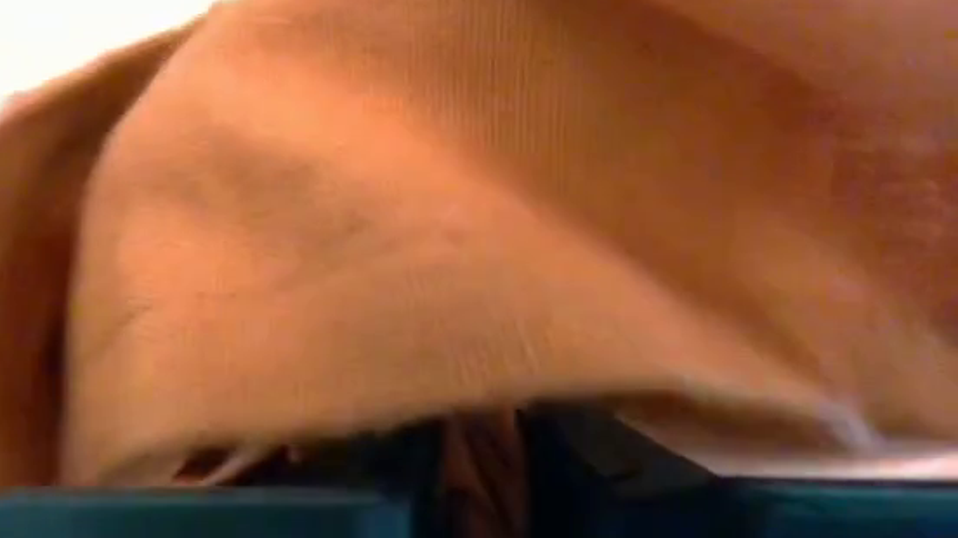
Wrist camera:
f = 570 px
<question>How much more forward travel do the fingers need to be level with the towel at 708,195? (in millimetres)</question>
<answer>6 mm.</answer>
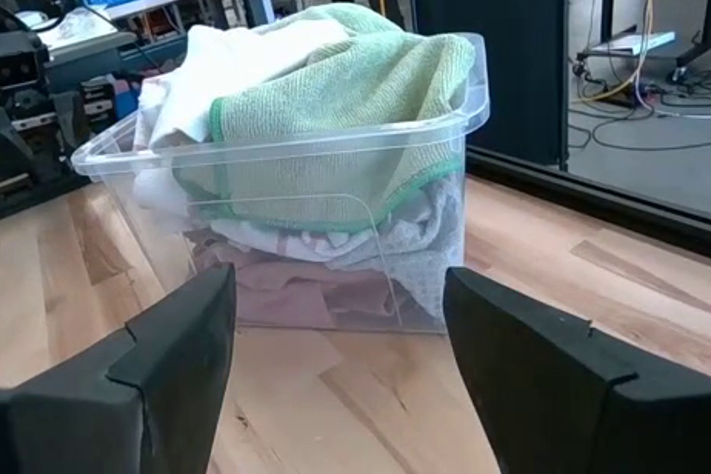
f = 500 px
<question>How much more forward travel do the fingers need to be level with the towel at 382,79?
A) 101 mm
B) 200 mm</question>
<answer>B) 200 mm</answer>
